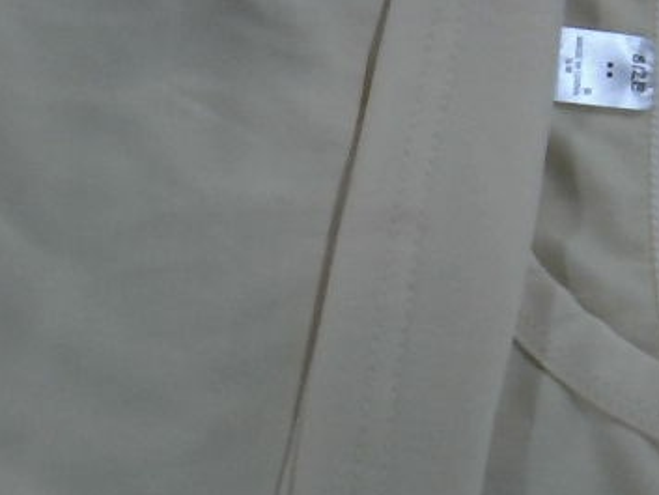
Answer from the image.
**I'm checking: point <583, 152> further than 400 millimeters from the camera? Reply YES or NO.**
NO.

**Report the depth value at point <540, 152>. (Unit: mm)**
Approximately 221 millimeters.

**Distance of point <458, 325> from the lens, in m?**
Approximately 0.209 meters.

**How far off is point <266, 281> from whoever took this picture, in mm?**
Approximately 210 millimeters.

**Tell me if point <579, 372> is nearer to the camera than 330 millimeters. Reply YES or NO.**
YES.

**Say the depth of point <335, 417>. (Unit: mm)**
Approximately 201 millimeters.

